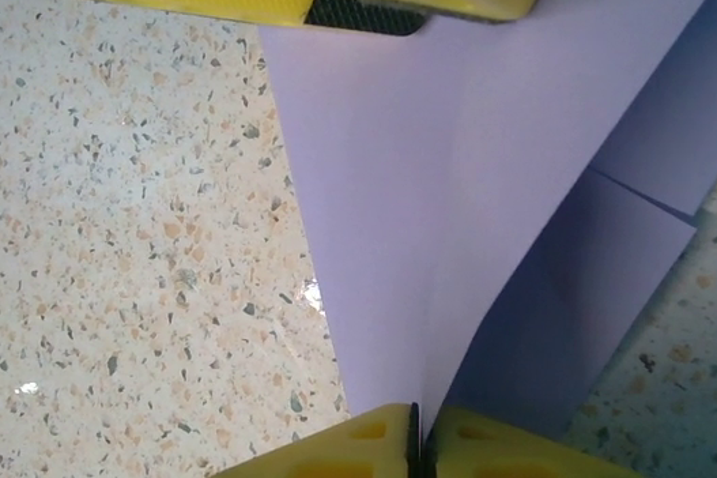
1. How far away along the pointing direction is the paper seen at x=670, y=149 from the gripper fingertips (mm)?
About 13 mm.
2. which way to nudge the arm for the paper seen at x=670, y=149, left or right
Right.
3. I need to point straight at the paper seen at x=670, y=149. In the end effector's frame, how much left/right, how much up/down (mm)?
Right: 39 mm, up: 47 mm.
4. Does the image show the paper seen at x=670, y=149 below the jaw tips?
No.
